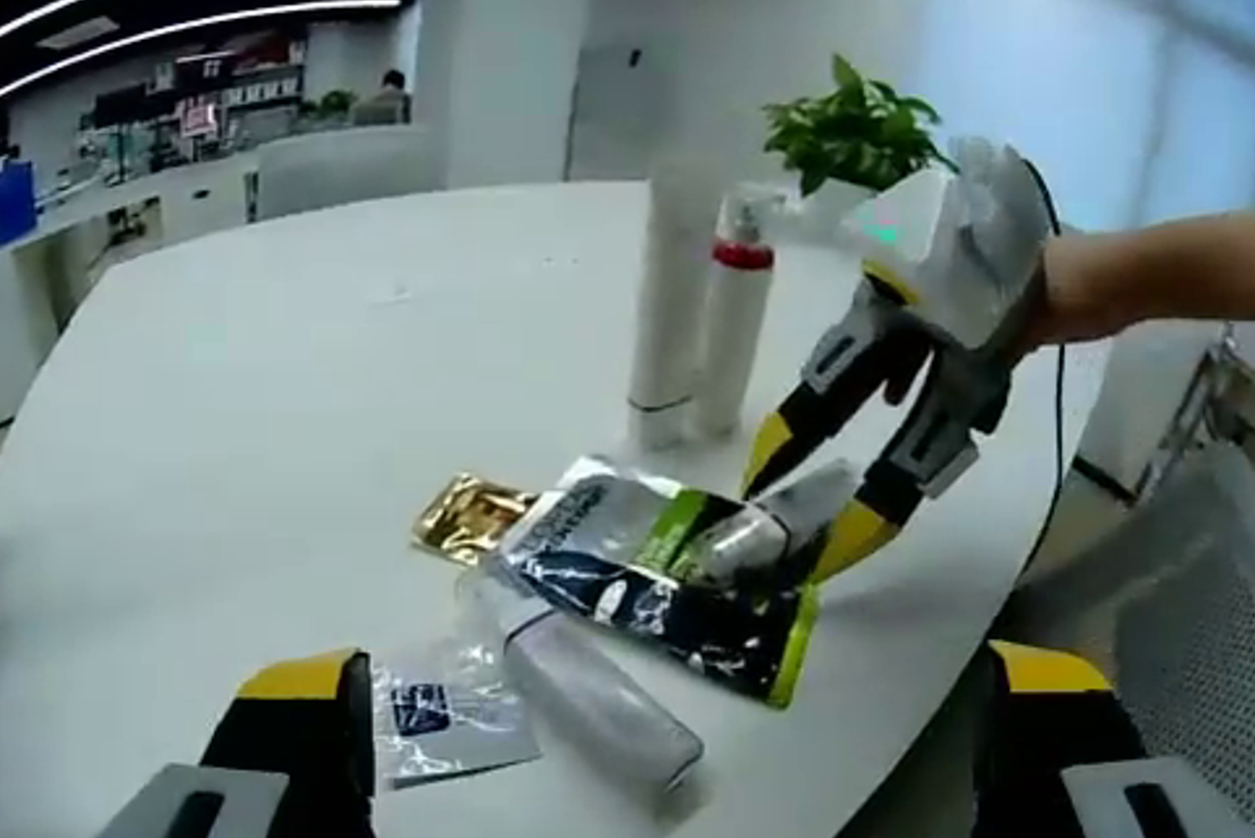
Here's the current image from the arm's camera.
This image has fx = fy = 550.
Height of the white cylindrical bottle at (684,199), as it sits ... 16.8 cm
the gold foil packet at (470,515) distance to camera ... 28.4 cm
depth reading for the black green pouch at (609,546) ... 27.5 cm
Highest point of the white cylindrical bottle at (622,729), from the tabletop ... 2.9 cm
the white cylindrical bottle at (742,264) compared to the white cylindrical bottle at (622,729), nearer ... the white cylindrical bottle at (622,729)
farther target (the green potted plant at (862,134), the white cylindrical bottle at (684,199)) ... the green potted plant
